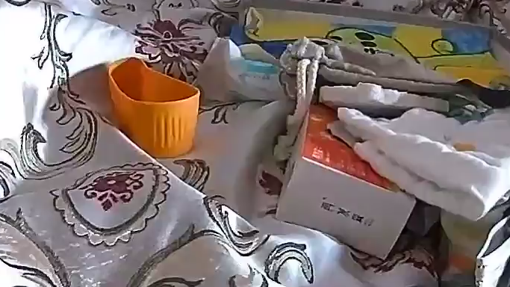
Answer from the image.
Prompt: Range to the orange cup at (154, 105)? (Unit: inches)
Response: About 14.0 inches from the camera.

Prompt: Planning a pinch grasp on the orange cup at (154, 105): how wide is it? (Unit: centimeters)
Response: Around 6.5 centimeters across.

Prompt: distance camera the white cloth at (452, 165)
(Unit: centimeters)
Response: Somewhere near 29.9 centimeters.

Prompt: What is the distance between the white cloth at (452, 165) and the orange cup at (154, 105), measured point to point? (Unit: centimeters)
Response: Best guess: 18.8 centimeters.

